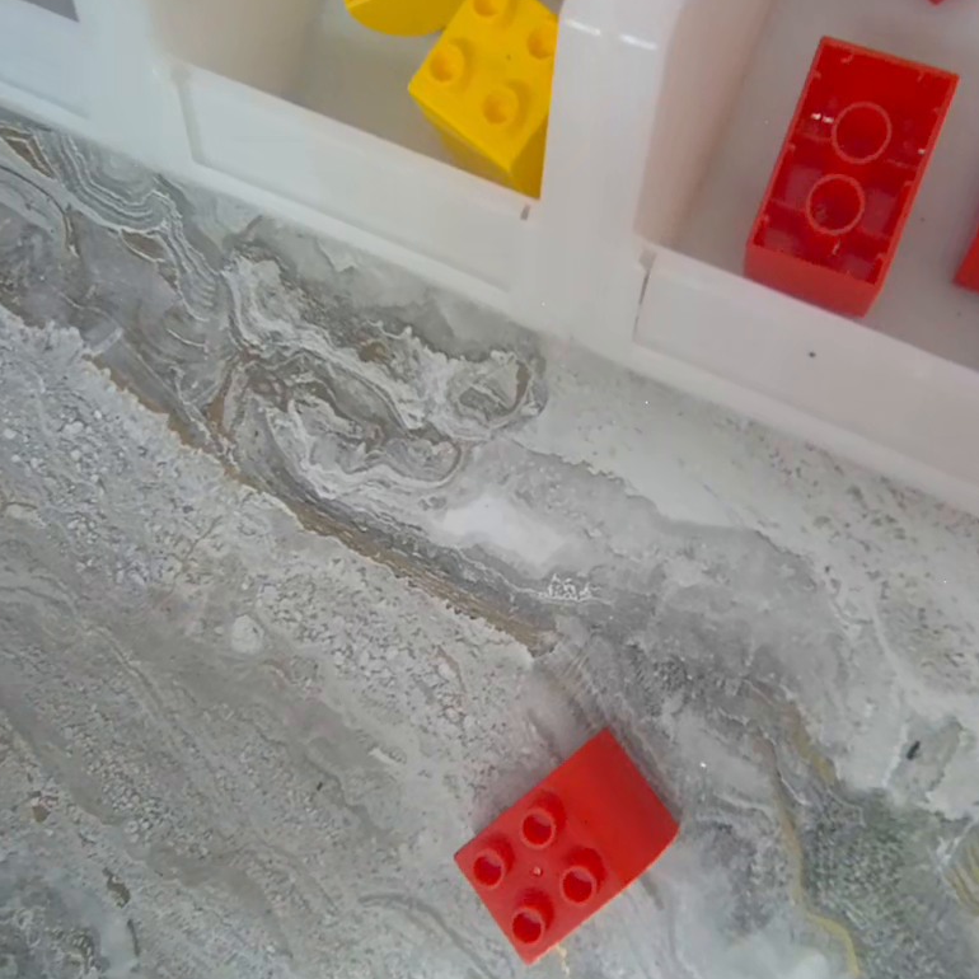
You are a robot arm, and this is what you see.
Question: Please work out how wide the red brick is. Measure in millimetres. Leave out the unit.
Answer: 32

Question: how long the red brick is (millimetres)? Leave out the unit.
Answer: 51

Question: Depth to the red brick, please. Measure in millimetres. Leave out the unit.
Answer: 213

